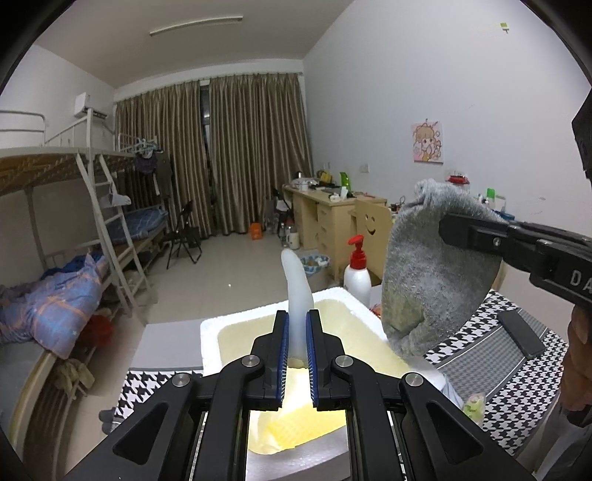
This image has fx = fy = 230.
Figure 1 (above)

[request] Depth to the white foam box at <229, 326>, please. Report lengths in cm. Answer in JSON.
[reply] {"estimate_cm": 22}
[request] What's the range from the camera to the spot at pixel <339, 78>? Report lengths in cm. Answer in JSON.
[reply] {"estimate_cm": 214}
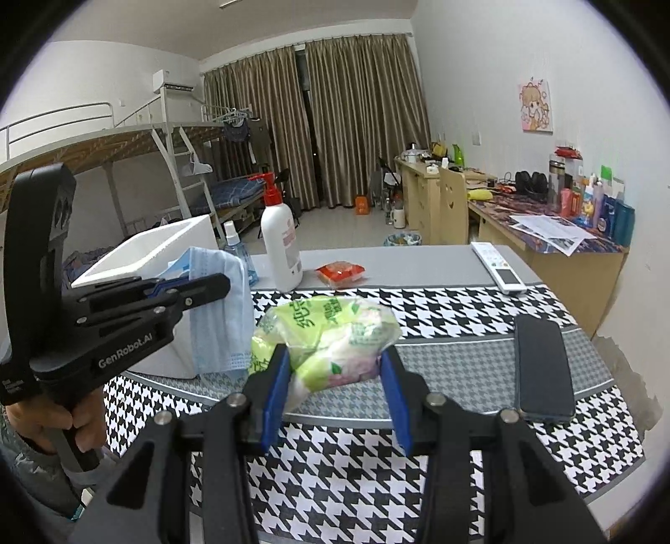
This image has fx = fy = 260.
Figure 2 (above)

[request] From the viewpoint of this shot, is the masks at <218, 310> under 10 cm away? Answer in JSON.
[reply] {"estimate": false}
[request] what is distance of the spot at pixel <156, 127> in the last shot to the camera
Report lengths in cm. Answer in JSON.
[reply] {"estimate_cm": 135}
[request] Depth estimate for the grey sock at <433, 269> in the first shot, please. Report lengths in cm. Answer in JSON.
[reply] {"estimate_cm": 12}
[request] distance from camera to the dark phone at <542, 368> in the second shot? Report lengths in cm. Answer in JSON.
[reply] {"estimate_cm": 21}
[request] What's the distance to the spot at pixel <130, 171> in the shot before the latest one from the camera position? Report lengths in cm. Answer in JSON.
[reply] {"estimate_cm": 283}
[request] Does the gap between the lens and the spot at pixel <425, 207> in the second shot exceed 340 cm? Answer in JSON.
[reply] {"estimate": false}
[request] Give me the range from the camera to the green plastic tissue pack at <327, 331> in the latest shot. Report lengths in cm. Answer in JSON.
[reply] {"estimate_cm": 12}
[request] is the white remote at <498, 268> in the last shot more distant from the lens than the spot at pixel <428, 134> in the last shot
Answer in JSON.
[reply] {"estimate": false}
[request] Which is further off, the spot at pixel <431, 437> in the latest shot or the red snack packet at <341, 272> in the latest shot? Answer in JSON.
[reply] {"estimate": "red snack packet at <341, 272> in the latest shot"}
